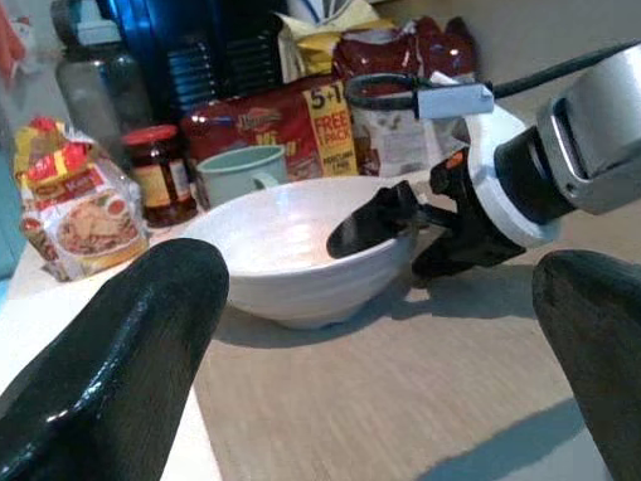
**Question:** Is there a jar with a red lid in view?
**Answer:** Yes, there is.

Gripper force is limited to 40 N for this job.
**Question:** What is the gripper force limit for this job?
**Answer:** The gripper force limit is 40 N.

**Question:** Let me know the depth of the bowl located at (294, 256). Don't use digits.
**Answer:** thirty-eight centimetres

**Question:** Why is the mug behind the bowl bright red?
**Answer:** The mug isn't red; it's a pale green color.

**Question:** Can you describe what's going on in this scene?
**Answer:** A robot gripper with black fingers is holding the rim of a white bowl on a light-colored surface, while another gripper's dark fingers frame the foreground. Behind the bowl are a mug, a jar with a red lid, a clear bottle and several colorful food packets.

